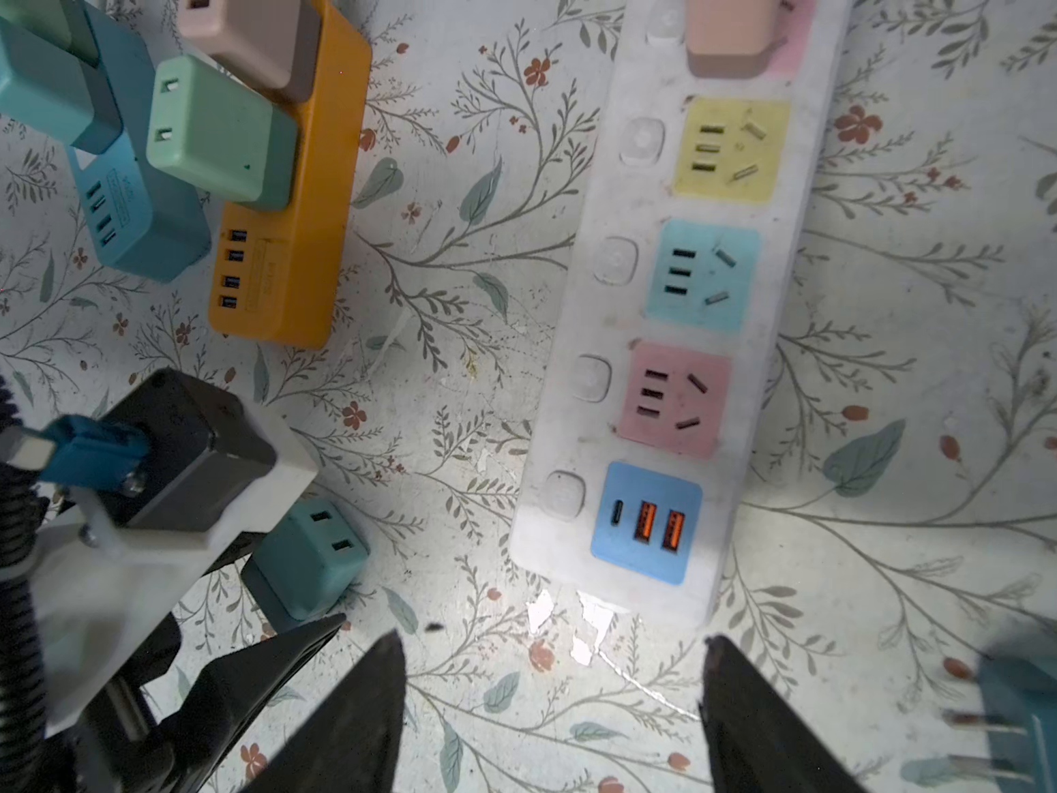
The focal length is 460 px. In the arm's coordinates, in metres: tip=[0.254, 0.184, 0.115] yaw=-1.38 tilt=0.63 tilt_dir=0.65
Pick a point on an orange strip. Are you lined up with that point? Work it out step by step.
Orange strip: at (292, 212)
Where the gripper would land, going straight down: (614, 566)
Gap right in the image: about -0.149 m
Gap up in the image: about 0.144 m
Image right, in the arm's axes = (cos(yaw), sin(yaw)) = (cos(-1.38), sin(-1.38)) = (0.190, -0.982)
Image up, in the arm's axes = (-sin(yaw), cos(yaw)) = (0.982, 0.190)
Move = gap right * image right + gap up * image up = -0.149 * (0.190, -0.982) + 0.144 * (0.982, 0.190) = (0.113, 0.174) m
Target = tip + move = (0.254, 0.184) + (0.113, 0.174) = (0.367, 0.358) m
Distance to move = sqrt(0.113^2 + 0.174^2) = 0.207 m
Lined up (within 0.02 m)? 0.207 >= 0.02, so no
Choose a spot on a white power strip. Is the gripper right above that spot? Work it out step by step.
White power strip: at (703, 319)
Where the gripper would land, going straight down: (614, 566)
Gap right in the image: about 0.033 m
Gap up in the image: about 0.081 m
Image right, in the arm's axes = (cos(yaw), sin(yaw)) = (cos(-1.38), sin(-1.38)) = (0.190, -0.982)
Image up, in the arm's axes = (-sin(yaw), cos(yaw)) = (0.982, 0.190)
Move = gap right * image right + gap up * image up = 0.033 * (0.190, -0.982) + 0.081 * (0.982, 0.190) = (0.086, -0.017) m
Target = tip + move = (0.254, 0.184) + (0.086, -0.017) = (0.340, 0.167) m
Distance to move = sqrt(0.086^2 + (-0.017)^2) = 0.088 m
Lined up (within 0.02 m)? 0.088 >= 0.02, so no
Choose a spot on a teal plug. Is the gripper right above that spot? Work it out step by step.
Teal plug: at (309, 560)
Where the gripper would land, going straight down: (614, 566)
Gap right in the image: about -0.142 m
Gap up in the image: about -0.008 m
Image right, in the arm's axes = (cos(yaw), sin(yaw)) = (cos(-1.38), sin(-1.38)) = (0.190, -0.982)
Image up, in the arm's axes = (-sin(yaw), cos(yaw)) = (0.982, 0.190)
Move = gap right * image right + gap up * image up = -0.142 * (0.190, -0.982) + (-0.008) * (0.982, 0.190) = (-0.035, 0.138) m
Target = tip + move = (0.254, 0.184) + (-0.035, 0.138) = (0.219, 0.322) m
Distance to move = sqrt((-0.035)^2 + 0.138^2) = 0.142 m
Lined up (within 0.02 m)? 0.142 >= 0.02, so no
